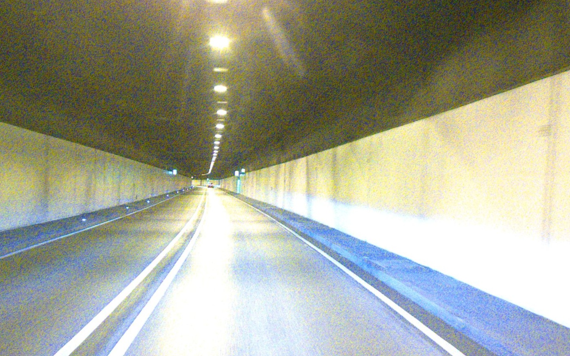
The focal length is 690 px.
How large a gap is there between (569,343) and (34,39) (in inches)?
591

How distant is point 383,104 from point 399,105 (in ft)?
4.94

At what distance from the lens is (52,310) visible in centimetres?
818

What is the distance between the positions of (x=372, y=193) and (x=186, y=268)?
6699 mm

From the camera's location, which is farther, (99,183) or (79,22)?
(99,183)

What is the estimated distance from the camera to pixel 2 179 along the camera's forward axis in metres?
17.7

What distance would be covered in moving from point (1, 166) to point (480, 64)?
41.3 feet

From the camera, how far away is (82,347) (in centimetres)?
641

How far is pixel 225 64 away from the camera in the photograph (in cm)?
2002

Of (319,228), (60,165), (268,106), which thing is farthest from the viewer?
(268,106)

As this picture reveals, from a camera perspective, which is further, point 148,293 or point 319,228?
point 319,228

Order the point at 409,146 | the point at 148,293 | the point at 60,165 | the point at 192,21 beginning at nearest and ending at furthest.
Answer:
the point at 148,293 < the point at 409,146 < the point at 192,21 < the point at 60,165

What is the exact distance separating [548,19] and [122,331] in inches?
230

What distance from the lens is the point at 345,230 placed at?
2094 cm

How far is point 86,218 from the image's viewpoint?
25.8 m

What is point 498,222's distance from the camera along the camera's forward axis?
9289mm

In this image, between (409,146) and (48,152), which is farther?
(48,152)

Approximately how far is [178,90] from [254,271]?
15.0 m

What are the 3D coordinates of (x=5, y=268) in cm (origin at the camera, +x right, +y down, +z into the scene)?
(-499, 154, 1212)

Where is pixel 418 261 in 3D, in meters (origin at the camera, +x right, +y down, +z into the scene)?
(2.49, 1.49, 12.92)

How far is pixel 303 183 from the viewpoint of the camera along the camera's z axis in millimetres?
32449

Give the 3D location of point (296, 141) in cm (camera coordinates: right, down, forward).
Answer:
(57, -180, 3580)

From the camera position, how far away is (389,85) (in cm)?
1622
